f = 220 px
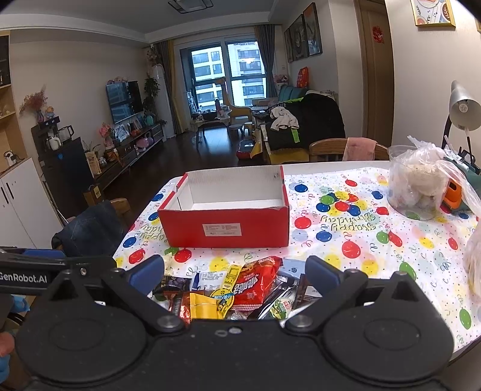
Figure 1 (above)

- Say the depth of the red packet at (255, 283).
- 0.34 m.
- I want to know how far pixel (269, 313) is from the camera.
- 0.33 m.
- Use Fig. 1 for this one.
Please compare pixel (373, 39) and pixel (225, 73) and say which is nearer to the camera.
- Pixel (373, 39).
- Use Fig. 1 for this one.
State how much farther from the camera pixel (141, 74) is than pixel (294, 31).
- 1.07 m.
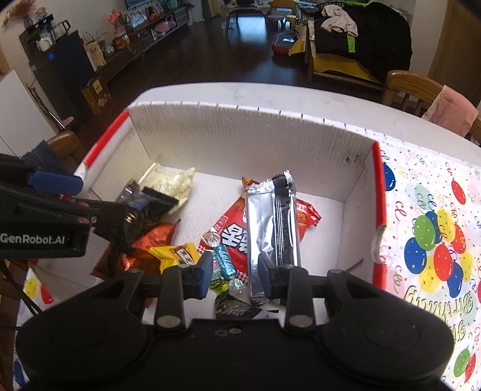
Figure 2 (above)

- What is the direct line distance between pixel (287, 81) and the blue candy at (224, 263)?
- 1.94 m.
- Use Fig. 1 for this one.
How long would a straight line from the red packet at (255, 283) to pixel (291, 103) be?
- 2.20 m.
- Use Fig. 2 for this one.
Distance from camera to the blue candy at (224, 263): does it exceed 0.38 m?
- Nope.
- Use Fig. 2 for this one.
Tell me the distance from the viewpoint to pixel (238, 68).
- 1.91 m.
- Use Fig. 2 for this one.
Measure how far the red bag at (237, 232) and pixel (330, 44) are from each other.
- 1.73 m.
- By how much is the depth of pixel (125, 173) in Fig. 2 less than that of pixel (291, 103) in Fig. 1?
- 1.85 m.
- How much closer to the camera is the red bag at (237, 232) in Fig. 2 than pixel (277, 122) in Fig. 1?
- 1.83 m.
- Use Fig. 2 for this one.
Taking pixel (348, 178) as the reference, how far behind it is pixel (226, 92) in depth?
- 0.18 m.
